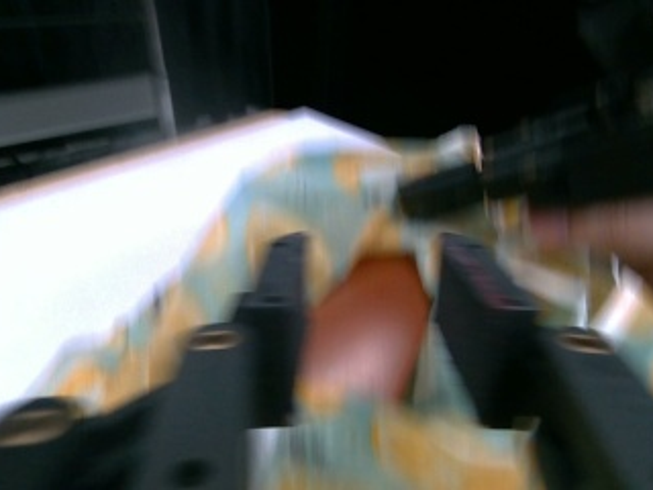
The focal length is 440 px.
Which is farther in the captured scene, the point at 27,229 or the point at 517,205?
the point at 27,229

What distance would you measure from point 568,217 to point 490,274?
0.123m

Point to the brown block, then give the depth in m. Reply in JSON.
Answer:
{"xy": [366, 323], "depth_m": 0.193}

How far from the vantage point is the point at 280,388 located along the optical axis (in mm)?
80

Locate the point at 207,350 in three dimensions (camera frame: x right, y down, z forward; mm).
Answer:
(-18, 16, 67)

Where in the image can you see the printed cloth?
(233, 246)

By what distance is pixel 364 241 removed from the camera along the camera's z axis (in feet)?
0.710

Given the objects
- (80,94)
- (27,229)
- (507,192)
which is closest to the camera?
(507,192)

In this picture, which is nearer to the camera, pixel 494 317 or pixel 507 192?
pixel 494 317

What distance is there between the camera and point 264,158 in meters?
0.434

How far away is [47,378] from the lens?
0.217 m

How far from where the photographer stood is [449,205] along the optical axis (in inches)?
8.29

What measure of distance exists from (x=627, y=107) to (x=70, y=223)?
1.129 ft

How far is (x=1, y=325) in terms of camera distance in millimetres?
242

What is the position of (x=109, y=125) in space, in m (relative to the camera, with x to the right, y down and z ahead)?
(-0.780, -0.429, 1.588)

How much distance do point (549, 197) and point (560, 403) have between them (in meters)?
0.143

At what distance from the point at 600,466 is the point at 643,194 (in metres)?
0.153

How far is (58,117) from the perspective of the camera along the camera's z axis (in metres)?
1.465

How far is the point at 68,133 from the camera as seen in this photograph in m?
1.528
